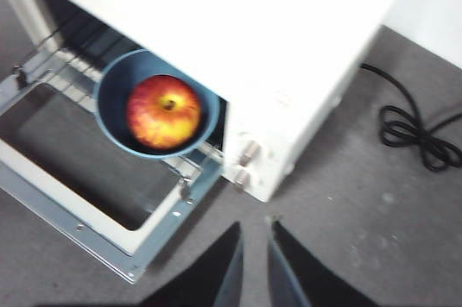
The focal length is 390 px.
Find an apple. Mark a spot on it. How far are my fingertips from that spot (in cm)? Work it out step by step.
Where the fingertips would meet: at (258, 230), depth ~ 13.4 cm
Apple: at (162, 107), depth ~ 37.5 cm
Ahead = object depth - fingertip depth = 37.5 - 13.4 = 24.1 cm
Right of the fingertips ~ -9.3 cm
Down from the fingertips ~ -7.3 cm
Total distance = sqrt(ahead**2 + right**2 + down**2) = sqrt(24.1**2 + (-9.3)**2 + (-7.3)**2) = 26.8 cm
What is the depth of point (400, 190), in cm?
53.5
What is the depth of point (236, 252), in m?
0.104
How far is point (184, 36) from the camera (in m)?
0.338
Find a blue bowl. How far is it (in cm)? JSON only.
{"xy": [134, 66], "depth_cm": 40.8}
